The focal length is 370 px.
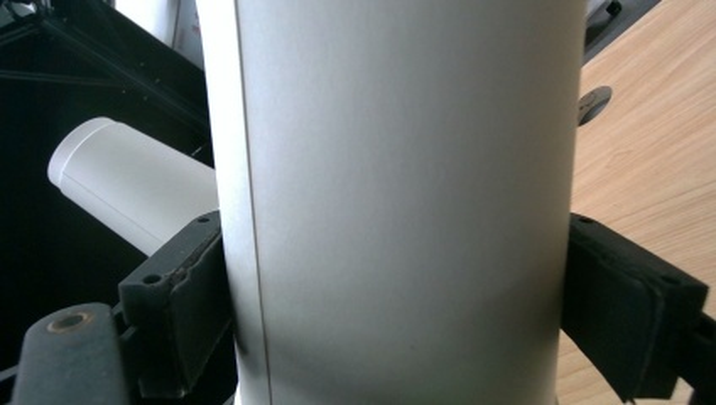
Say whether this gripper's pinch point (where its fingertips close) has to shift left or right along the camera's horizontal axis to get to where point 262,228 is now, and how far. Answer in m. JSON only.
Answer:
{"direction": "left", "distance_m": 0.025}

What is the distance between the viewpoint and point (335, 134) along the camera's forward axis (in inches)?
2.21

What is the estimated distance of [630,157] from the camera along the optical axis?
28.2 cm

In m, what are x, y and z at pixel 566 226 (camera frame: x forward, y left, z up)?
(0.069, -0.040, -0.005)

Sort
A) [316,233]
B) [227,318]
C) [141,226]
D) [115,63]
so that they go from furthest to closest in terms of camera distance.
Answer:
[115,63]
[141,226]
[227,318]
[316,233]

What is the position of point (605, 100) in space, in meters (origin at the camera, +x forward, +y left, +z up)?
(0.349, -0.238, 0.098)

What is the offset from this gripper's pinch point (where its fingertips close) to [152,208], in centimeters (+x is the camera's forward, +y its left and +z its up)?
(13.3, 14.6, 0.2)

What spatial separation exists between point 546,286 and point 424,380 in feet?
0.093

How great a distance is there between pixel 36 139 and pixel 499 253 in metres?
2.500

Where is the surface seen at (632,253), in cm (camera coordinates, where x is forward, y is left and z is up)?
(7.0, -5.3, -1.0)

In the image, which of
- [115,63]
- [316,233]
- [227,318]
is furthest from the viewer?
[115,63]

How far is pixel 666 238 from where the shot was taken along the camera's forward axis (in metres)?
0.223

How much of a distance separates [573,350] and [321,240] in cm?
24.5

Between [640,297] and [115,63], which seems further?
[115,63]

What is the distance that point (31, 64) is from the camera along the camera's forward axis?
1.786 meters

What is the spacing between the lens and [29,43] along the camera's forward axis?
175.5cm

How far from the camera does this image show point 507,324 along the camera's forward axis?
0.065m

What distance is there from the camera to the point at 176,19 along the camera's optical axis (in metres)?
2.123

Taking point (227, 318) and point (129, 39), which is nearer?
point (227, 318)

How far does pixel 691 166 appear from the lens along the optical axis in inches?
9.24

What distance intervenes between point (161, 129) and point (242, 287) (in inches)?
87.60

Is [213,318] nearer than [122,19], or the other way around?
[213,318]

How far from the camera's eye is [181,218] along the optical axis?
0.244 m

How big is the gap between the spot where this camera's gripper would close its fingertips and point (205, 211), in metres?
0.174

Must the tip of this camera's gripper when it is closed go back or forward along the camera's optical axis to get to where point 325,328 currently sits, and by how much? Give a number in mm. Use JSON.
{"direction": "back", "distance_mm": 48}

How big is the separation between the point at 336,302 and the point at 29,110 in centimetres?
244.0

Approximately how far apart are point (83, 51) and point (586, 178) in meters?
2.241
